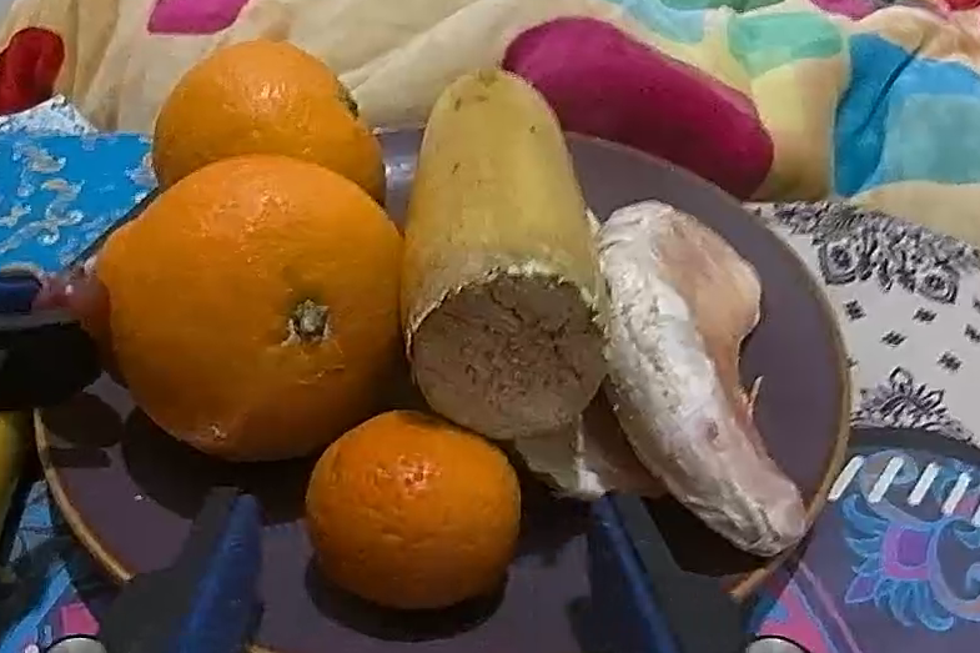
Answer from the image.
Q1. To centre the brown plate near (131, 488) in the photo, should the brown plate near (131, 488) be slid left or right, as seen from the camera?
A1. Right.

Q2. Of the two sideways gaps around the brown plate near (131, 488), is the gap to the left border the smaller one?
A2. Yes.

